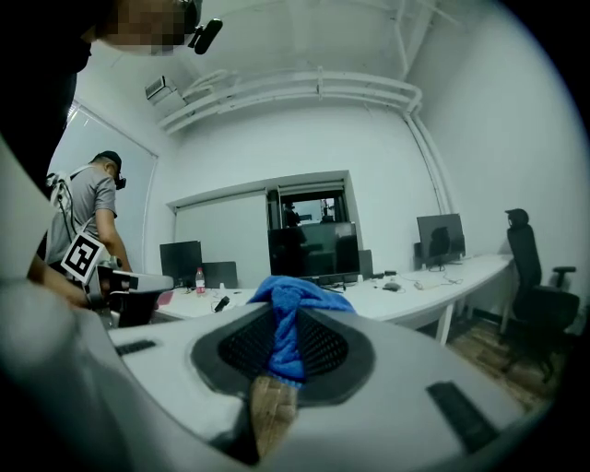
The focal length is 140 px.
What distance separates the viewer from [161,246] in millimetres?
1156

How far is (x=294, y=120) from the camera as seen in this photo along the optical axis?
54.00 inches

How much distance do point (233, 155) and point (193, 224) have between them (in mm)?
945

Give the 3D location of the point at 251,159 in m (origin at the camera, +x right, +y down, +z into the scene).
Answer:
(-0.394, -0.799, 1.352)

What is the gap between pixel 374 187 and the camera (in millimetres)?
1159

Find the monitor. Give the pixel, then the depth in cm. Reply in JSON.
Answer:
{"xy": [313, 250], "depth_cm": 92.5}

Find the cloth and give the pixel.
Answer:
[288, 318]

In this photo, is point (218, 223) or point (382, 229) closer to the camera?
point (382, 229)

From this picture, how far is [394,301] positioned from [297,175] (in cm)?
122.9

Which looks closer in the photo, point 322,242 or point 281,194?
point 322,242

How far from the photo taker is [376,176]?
3.840ft

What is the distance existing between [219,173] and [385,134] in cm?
196.1

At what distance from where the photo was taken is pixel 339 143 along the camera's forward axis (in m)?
1.259

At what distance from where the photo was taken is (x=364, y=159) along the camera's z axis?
120.6 centimetres

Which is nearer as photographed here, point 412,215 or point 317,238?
point 317,238

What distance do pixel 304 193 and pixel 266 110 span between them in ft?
4.154

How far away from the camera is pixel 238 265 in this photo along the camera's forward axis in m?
1.368

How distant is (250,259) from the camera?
1361mm

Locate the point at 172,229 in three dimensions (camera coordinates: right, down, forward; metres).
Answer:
(-1.508, -0.065, 1.516)
